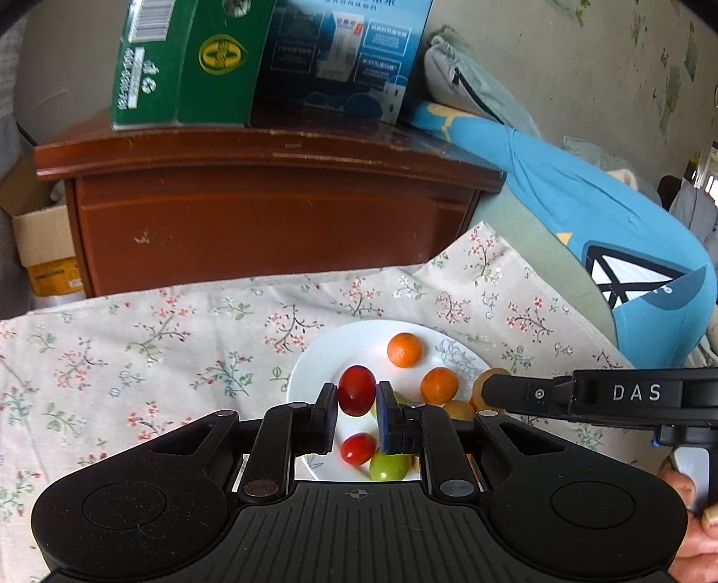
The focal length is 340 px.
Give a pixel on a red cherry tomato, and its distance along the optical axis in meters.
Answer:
[356,389], 0.143 meters

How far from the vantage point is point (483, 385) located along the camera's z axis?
18.0 centimetres

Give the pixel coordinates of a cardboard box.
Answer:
(41, 251)

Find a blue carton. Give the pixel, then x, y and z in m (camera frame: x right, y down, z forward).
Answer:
[341, 54], at (-0.028, -0.386, 0.398)

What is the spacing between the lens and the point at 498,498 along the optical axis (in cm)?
5.5

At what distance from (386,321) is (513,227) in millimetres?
205

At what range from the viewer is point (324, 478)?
0.20 meters

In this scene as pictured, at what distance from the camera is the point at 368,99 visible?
445 mm

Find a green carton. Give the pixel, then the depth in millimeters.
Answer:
(189, 63), 168 millimeters

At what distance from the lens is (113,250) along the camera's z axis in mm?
240

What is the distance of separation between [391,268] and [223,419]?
0.34m

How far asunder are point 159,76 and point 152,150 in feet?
0.19

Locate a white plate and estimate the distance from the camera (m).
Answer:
(359, 341), 0.309 m

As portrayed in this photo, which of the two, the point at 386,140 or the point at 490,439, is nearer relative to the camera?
the point at 490,439

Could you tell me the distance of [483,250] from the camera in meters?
0.38

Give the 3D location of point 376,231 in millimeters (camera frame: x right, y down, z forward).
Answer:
(18, -88, 366)

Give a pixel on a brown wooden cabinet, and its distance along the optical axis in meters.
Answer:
(269, 211), 0.294 meters

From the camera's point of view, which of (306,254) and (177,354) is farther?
(306,254)

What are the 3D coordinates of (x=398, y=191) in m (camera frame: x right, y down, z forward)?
(0.041, -0.126, 0.340)

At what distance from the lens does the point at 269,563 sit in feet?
0.13

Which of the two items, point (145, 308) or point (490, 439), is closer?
point (490, 439)

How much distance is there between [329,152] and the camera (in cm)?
26.3

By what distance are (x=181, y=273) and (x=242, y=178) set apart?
111 millimetres
